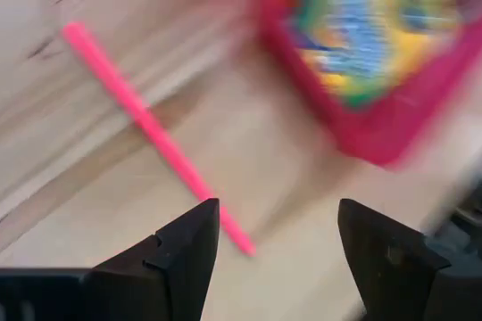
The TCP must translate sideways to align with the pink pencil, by 10.5 centimetres to the left.
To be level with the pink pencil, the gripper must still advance 6.6 centimetres.
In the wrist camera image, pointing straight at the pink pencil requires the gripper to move up.
